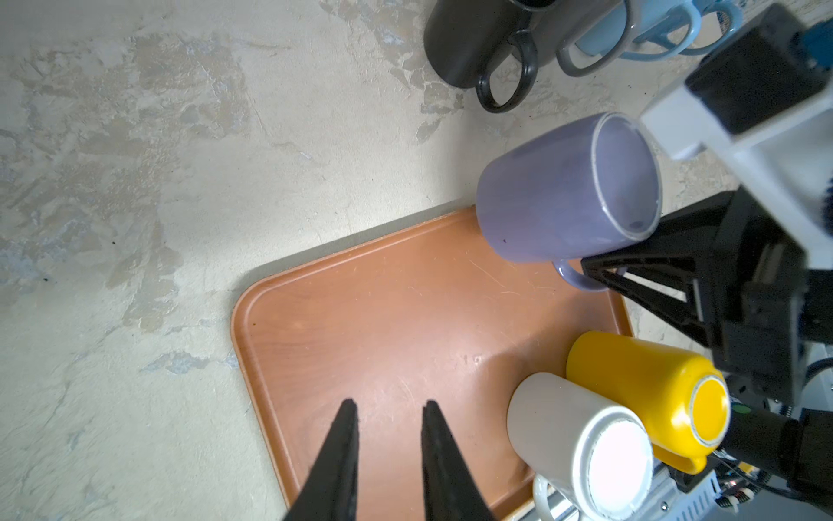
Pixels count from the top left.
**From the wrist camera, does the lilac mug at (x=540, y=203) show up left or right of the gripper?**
For the lilac mug at (x=540, y=203), it's right.

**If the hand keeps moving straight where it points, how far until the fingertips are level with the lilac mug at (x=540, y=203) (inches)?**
Estimated 4.8 inches.

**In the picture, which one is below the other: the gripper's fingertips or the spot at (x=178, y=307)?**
The gripper's fingertips appear below the spot at (x=178, y=307) in the picture.

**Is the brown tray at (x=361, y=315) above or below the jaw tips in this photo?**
In the photo, the brown tray at (x=361, y=315) is above the jaw tips.

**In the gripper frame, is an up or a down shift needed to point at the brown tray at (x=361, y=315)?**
It's down in the gripper's frame.

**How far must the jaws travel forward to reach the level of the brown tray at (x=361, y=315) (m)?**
The brown tray at (x=361, y=315) is 0.143 meters ahead.

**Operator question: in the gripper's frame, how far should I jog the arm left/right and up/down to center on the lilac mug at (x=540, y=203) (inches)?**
Go 3.7 inches right and 1.1 inches up.

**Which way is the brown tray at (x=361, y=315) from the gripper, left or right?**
Left!

